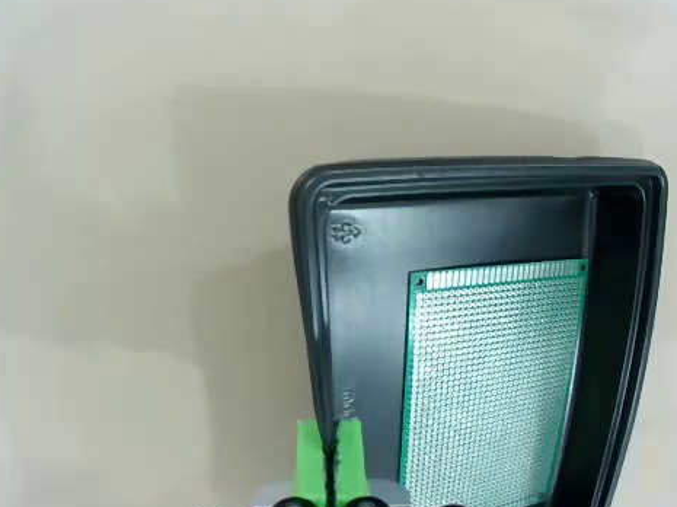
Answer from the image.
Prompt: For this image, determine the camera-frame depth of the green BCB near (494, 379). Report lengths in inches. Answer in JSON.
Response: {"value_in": 7.1}

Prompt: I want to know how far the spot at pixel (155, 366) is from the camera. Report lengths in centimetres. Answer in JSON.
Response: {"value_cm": 18.7}

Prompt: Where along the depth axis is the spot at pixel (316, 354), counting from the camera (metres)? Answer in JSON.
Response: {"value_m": 0.133}

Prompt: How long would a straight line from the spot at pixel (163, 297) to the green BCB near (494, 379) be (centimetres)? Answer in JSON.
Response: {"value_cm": 12.3}

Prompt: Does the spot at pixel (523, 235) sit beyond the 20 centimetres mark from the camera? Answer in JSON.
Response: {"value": false}

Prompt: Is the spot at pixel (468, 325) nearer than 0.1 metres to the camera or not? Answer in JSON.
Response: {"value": false}

